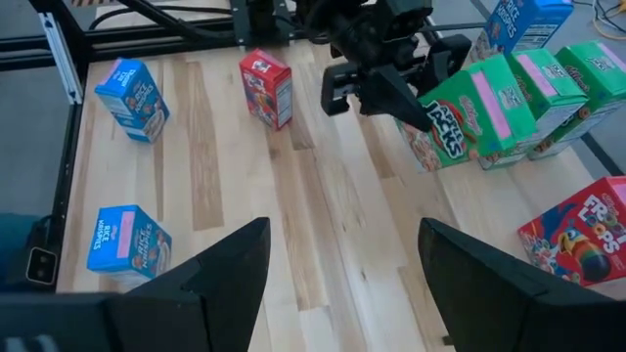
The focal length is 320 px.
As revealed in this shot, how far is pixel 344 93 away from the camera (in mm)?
339

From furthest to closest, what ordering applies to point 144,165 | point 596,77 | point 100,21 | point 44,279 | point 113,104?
point 100,21 > point 144,165 > point 113,104 > point 44,279 > point 596,77

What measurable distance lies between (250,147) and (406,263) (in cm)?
32.7

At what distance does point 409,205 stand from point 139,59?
0.62m

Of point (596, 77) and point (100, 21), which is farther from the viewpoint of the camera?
point (100, 21)

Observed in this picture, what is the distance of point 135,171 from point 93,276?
0.17 metres

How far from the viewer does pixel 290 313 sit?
0.44 m

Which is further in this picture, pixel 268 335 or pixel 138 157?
pixel 138 157

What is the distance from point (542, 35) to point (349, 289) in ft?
1.36

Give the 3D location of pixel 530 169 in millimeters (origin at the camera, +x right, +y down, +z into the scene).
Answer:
(269, -11, 397)

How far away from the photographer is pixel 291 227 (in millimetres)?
500

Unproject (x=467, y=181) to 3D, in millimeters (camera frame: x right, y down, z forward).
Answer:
(182, 4, 383)

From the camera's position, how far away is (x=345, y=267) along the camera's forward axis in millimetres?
474

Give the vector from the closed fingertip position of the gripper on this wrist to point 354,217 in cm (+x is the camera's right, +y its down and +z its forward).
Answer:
(5.0, 4.5, 40.5)

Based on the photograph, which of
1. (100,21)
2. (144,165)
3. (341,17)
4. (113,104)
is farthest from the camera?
(100,21)

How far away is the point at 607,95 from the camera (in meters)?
0.30

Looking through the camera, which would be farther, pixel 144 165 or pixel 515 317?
pixel 144 165

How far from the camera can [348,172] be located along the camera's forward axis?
0.55m

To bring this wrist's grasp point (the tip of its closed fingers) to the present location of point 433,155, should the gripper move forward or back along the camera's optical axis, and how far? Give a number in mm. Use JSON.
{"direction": "forward", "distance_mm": 212}

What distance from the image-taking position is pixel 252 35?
2.214 feet

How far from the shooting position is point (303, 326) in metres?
0.43

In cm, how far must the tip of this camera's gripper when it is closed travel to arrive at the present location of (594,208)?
26.3

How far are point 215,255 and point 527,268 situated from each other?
7.1cm

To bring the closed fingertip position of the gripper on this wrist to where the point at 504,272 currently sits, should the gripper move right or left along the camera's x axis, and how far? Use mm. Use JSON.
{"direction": "right", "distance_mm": 29}

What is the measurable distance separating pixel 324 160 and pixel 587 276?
0.38 m

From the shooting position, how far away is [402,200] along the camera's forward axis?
534mm

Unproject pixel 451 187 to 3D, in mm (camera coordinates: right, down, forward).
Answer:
(161, 11, 379)
